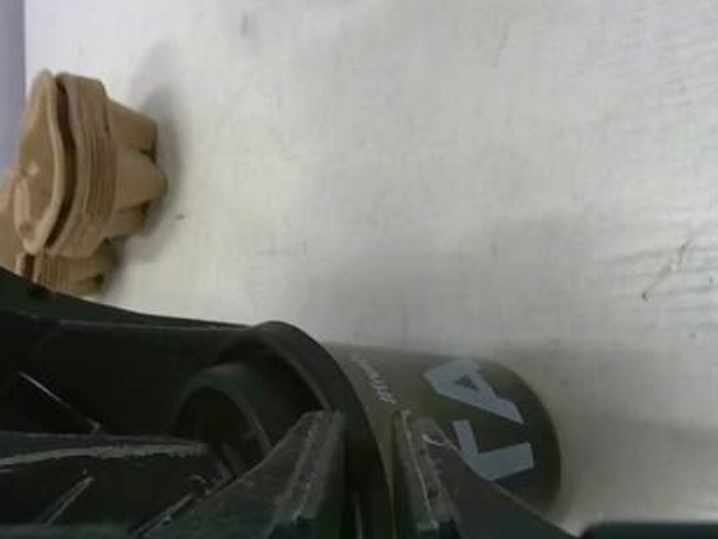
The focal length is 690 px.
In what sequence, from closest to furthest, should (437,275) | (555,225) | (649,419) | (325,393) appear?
1. (325,393)
2. (649,419)
3. (555,225)
4. (437,275)

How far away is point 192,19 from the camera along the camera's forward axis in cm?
43.5

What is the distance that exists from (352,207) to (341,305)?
1.69 inches

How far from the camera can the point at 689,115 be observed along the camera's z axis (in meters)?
0.185

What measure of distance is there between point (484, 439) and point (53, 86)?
1.170 feet

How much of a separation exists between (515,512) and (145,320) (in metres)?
0.154

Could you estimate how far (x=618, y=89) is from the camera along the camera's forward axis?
0.663 ft

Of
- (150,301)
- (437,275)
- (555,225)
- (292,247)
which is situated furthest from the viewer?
(150,301)

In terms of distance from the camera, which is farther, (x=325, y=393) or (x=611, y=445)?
(x=611, y=445)

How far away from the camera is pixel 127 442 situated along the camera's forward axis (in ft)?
0.559

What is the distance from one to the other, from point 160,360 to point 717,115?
0.175 metres

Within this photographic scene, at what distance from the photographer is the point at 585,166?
0.688 ft

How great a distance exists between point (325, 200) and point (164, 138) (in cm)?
19.4

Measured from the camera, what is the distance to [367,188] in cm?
29.3

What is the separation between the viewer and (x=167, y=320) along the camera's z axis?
0.214m

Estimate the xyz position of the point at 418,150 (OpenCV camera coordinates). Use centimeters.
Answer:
(2.3, -4.6, 26.9)

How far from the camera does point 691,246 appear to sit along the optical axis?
0.182 m

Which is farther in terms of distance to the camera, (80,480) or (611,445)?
(611,445)

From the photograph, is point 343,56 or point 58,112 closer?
point 343,56

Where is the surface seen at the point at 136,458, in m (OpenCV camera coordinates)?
(-0.056, 0.047, 0.169)

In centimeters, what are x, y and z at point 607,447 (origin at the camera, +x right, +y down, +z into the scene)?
(7.4, 5.3, 19.8)

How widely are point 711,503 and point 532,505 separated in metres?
0.049

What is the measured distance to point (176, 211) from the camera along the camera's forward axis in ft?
1.465
